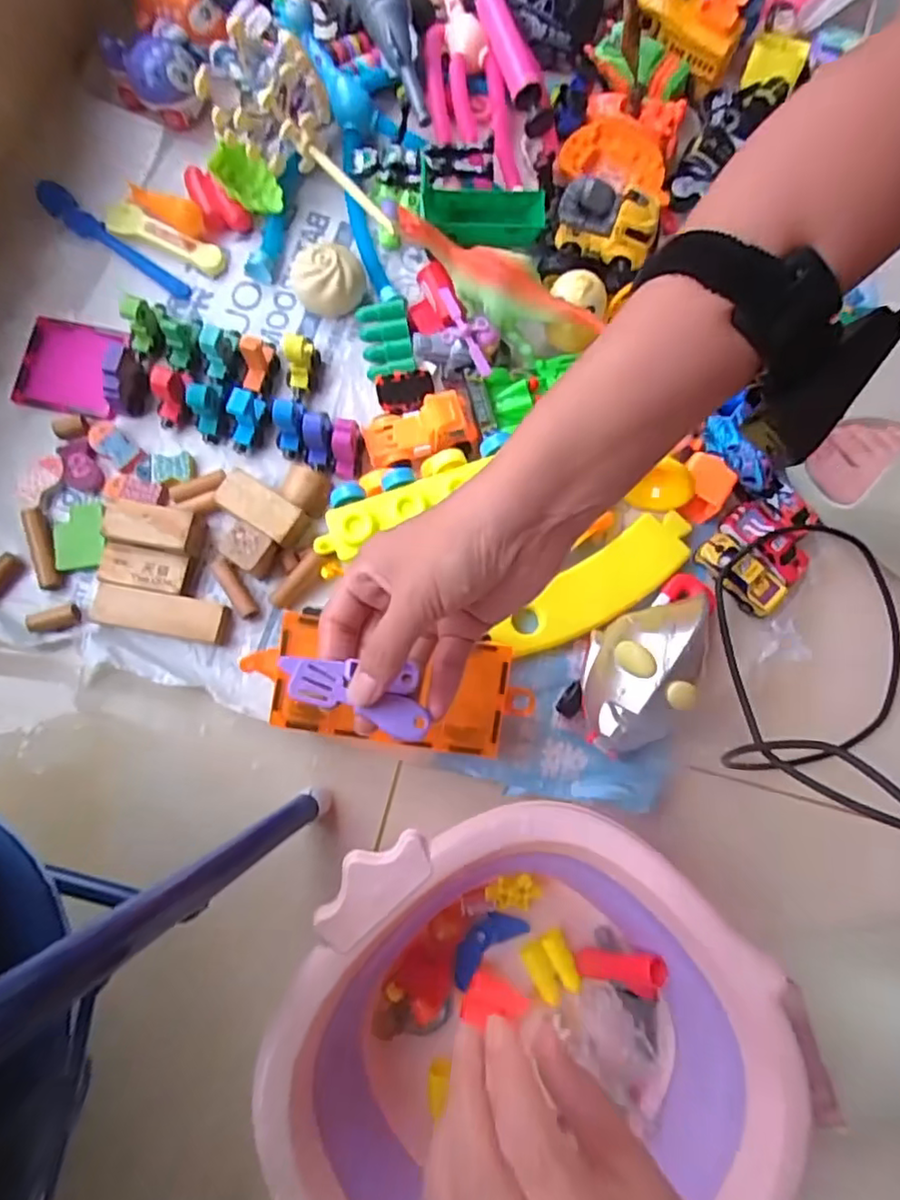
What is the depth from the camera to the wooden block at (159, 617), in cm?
43.9
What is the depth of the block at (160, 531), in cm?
44.4
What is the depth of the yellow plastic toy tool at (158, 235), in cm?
50.2
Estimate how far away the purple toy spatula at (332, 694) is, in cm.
28.5
